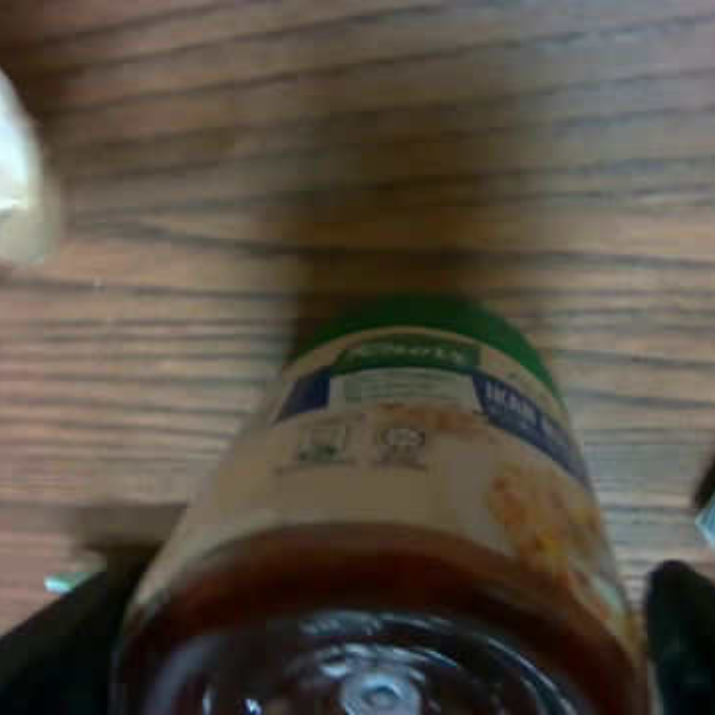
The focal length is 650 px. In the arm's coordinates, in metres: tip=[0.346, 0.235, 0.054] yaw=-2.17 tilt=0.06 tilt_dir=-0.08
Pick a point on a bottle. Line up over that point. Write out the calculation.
Bottle: pixel (382, 576)
Where the gripper would land: (427, 408)
Offset right in the picture ≈ -0.002 m
Offset up in the picture ≈ 0.023 m, ignoring height (the point only appears below the landing spot because of the viewpoint)
Picture right, in the arm's axes = (cos(yaw), sin(yaw)) = (cos(-2.17), sin(-2.17)) = (-0.564, -0.826)
Picture up, in the arm's axes = (-sin(yaw), cos(yaw)) = (0.826, -0.564)
Move = offset right * picture right + offset up * picture up = -0.002 * (-0.564, -0.826) + 0.023 * (0.826, -0.564) = (0.020, -0.011) m
Goal = tip + move = (0.346, 0.235) + (0.020, -0.011) = (0.366, 0.224) m
Length of the move = sqrt(0.020^2 + (-0.011)^2) = 0.023 m
Already lined up (within 0.02 m)? 0.023 >= 0.02, so no
